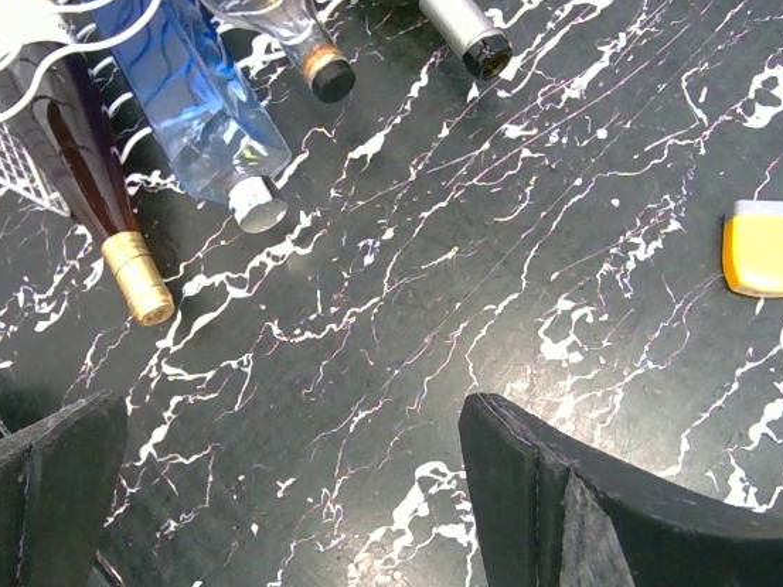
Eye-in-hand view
Euclidean distance, fingertips → the small yellow block located at column 770, row 249 (centimetres)? Format: JSON
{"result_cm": 33}
